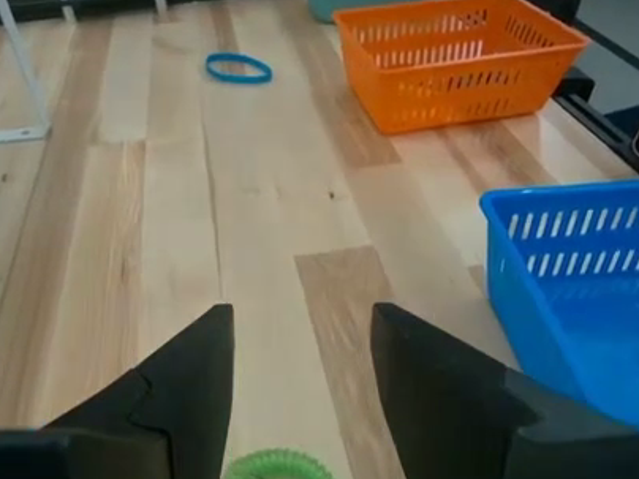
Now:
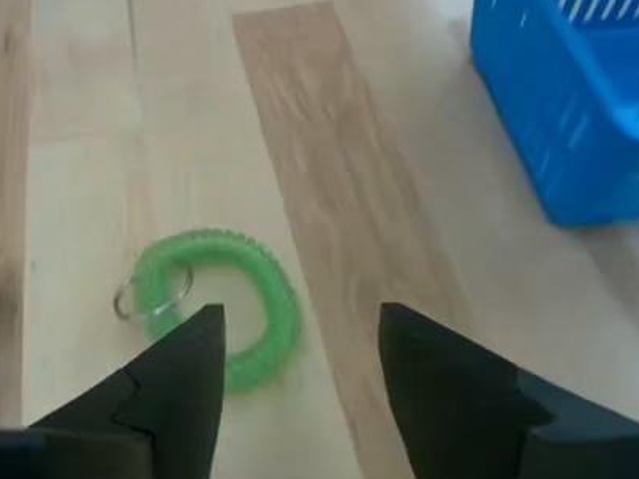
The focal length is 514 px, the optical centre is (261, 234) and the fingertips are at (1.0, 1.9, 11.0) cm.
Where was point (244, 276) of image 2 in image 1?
out of view
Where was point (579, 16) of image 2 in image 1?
[548, 273]
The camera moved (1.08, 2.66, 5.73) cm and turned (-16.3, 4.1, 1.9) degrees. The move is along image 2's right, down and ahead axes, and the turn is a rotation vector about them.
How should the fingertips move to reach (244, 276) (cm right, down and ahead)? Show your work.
Match in image 1: out of view, so can't triangulate
Depth ≈ 16.1 cm
Right of the camera = (x - centre x) × depth / focal length = (244 - 261) × 16.1 / 514 = -0.5 cm
Down from the camera = (y - centre y) × depth / focal length = (276 - 234) × 16.1 / 514 = 1.3 cm
Offset = (right, down, depth) - fingertips = (-0.5, 1.3, 16.1) - (1.0, 1.9, 11.0) = (-1.5, -0.6, 5.1) cm
Between the fingers? no
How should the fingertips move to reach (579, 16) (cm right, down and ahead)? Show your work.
Match in image 1: (548, 273)
Lens distortion: small
With the camera's turn undone = (548, 273) rotated by (16.3, -4.1, -1.9) degrees = (506, 117)
Shift in y = 117 - 16 = 101 px
Pixels from centre = 117 - 234 = -117 px
Depth = (focal length × move down - pixels from centre × move ahead) / shift = (514 × 2.66 - (-117) × 5.73) / 101 = (1367.24 - (-670.41)) / 101 = 2037.65 / 101 = 20.2 cm
Right of the camera ≈ 12.7 cm
Down from the camera ≈ -8.7 cm
Offset = (right, down, depth) - fingertips = (12.7, -8.7, 20.2) - (1.0, 1.9, 11.0) = (11.7, -10.6, 9.2) cm
Between the fingers? no
